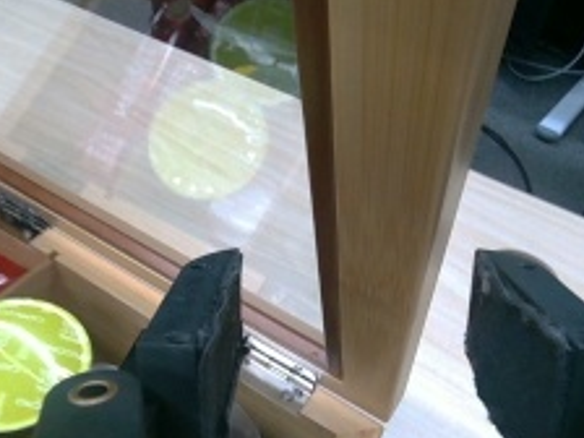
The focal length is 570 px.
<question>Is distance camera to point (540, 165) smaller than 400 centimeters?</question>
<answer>yes</answer>
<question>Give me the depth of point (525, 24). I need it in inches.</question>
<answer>Point (525, 24) appears at a camera distance of 64.7 inches.</answer>
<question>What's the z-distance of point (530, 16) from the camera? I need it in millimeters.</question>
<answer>Measured from the camera, point (530, 16) is 1616 millimeters away.</answer>
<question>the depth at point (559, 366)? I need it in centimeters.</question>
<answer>The distance between the lens and point (559, 366) is 7.1 centimeters.</answer>
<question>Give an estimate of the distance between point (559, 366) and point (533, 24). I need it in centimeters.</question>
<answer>In the real scene, point (559, 366) and point (533, 24) are separated by 177.8 centimeters, point to point.</answer>
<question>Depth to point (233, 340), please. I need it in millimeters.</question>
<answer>The estimated depth of point (233, 340) from the camera is 82 millimeters.</answer>
